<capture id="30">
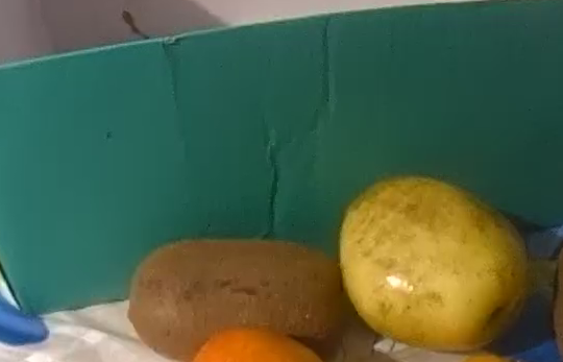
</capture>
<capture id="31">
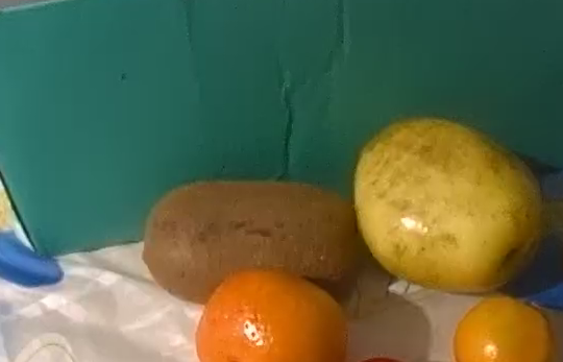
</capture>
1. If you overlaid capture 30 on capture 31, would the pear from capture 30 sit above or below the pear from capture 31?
below
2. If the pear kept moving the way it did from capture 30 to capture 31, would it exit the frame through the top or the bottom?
the top
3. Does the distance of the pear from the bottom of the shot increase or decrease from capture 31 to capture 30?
decrease
